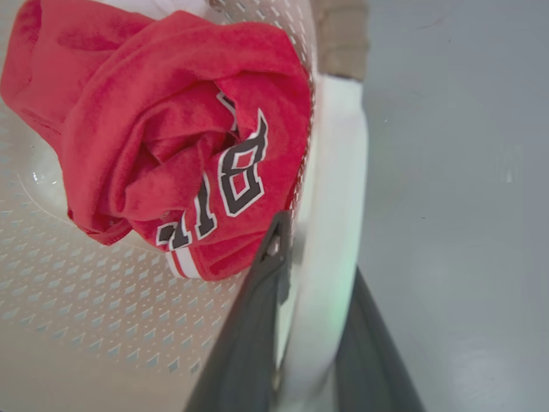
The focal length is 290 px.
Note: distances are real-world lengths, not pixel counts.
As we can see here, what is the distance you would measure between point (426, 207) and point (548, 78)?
119mm

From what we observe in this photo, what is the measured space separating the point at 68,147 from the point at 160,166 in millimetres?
44

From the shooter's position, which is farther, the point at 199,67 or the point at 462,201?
the point at 462,201

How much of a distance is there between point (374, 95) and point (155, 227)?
177mm

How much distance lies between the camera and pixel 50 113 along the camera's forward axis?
0.511 ft

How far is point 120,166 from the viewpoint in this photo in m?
0.149

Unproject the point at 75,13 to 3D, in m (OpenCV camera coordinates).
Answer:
(-0.105, -0.102, 0.154)

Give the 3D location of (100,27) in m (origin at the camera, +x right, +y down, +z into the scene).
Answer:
(-0.091, -0.093, 0.153)

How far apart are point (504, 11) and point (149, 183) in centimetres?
24.8

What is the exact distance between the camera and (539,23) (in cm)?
16.9

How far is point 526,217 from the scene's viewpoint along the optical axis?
0.205 meters

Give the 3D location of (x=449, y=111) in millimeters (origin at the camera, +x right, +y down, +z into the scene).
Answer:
(126, -68, 196)

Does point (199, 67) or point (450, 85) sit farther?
point (450, 85)

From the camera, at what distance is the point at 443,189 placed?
0.213 m

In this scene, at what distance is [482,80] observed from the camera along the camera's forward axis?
0.609 feet

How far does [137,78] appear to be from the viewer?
0.135 meters

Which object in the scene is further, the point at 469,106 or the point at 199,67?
the point at 469,106

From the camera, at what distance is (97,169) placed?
0.148 metres

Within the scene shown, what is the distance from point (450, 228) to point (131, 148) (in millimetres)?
230

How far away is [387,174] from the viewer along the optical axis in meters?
0.220

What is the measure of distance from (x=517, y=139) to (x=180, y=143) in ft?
0.751
